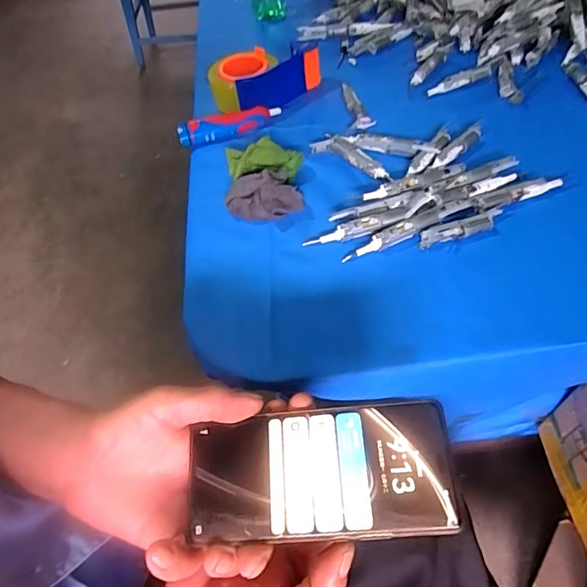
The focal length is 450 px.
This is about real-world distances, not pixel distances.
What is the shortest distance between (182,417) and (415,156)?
0.430 metres

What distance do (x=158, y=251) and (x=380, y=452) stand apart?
1.266m

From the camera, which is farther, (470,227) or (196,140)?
(196,140)

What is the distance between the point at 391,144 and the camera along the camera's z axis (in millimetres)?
579

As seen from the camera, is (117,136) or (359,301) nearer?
(359,301)

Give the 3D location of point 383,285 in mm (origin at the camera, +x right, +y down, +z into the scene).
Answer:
(94, -9, 470)

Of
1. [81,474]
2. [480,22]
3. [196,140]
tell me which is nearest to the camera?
[81,474]

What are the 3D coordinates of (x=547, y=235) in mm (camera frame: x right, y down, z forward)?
(289, -67, 513)

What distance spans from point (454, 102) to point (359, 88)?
14.7 centimetres

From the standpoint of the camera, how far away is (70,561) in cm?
31.3

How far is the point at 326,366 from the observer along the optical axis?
16.81 inches

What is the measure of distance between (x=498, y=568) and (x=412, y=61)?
3.010ft

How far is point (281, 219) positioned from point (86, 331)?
3.377ft

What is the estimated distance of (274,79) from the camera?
0.655m

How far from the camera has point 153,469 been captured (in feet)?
0.983

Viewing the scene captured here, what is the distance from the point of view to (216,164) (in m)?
0.603

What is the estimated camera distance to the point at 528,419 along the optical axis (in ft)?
2.551

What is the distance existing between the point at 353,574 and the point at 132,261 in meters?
1.216

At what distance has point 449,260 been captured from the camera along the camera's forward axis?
48.2 centimetres

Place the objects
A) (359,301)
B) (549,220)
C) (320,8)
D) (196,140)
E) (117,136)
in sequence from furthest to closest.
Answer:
(117,136) > (320,8) > (196,140) > (549,220) > (359,301)

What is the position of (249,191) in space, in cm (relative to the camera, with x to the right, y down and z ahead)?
(-5.0, -11.7, 52.0)

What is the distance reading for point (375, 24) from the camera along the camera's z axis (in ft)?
2.478

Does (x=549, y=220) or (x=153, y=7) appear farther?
(x=153, y=7)
